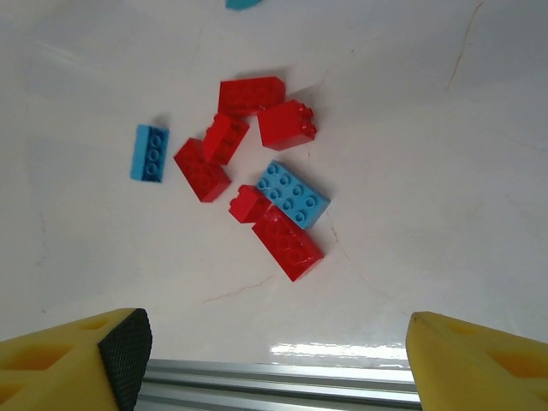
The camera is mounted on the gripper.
* **estimated 3D distance, the red lego at (208, 179) to the blue lego at (303, 205) (cm):** 10.8
* **closer: the blue lego at (303, 205) or the red lego at (208, 179):** blue lego
* **the blue lego at (303, 205) - width (cm):** 3.2
* **max dimension of the blue lego at (303, 205) (cm):** 6.5
